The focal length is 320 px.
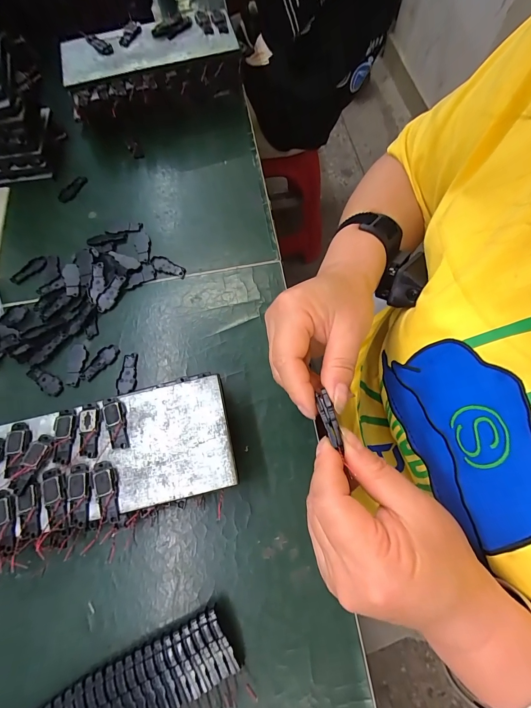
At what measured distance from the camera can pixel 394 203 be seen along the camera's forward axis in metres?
0.326

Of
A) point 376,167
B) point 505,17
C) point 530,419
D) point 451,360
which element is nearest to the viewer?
point 530,419

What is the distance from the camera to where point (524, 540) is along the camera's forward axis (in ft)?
0.563

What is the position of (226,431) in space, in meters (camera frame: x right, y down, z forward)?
(-0.027, 0.055, 0.227)

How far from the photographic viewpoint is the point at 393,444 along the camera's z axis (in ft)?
0.951

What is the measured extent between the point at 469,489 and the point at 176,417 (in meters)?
0.200

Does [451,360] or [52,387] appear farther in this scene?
[52,387]

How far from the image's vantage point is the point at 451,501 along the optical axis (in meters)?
0.212

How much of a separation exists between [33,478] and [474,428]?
0.295 meters

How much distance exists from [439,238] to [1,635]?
422 millimetres

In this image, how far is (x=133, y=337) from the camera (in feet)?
0.995

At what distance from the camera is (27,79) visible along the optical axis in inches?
13.78

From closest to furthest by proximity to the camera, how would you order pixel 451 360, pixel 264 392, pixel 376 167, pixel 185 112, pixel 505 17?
pixel 451 360
pixel 264 392
pixel 376 167
pixel 185 112
pixel 505 17

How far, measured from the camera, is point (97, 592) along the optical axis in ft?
0.758

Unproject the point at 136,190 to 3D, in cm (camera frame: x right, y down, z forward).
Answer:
(-14.6, -18.4, 36.4)

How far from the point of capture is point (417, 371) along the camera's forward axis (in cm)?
23.6

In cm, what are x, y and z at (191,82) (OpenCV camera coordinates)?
(-8.4, -31.0, 36.9)

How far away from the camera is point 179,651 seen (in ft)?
0.672

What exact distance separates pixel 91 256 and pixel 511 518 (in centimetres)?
39.3

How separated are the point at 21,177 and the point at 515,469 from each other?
54.4cm

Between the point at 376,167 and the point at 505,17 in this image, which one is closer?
the point at 376,167

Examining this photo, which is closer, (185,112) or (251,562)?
(251,562)

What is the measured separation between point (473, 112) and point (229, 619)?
1.283 feet
